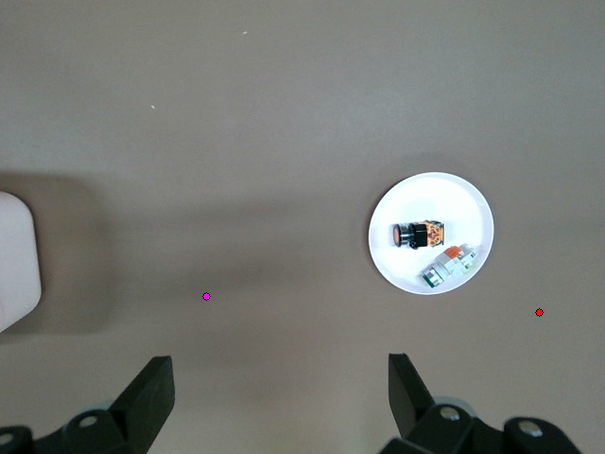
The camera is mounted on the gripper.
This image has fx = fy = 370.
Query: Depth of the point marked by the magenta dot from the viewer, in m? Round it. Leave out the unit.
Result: 0.58
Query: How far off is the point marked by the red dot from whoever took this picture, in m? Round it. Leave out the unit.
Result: 0.58
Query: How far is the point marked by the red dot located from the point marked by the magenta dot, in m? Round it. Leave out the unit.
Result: 0.53
